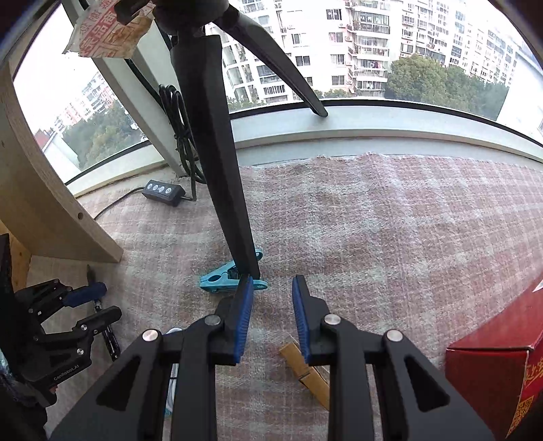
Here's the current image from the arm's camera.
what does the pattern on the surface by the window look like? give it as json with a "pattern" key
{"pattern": "mottled"}
Please tell me the depth of the spot at pixel (163, 340) as seen from the camera.
66 mm
depth check: the teal clip at (220, 278) vs the wooden clothespin at (305, 370), which is farther
the teal clip
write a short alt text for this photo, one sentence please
black robot grippers over a cluttered surface beside a window looking out on tall buildings.
How far from the camera would you say the spot at pixel (380, 87) is?
181 mm
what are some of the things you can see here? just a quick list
teal object, small wooden piece, red box, black cable, black grippers, window
Compare the depth of the spot at pixel (201, 335) and the spot at pixel (374, 174). Which is farther?
the spot at pixel (374, 174)
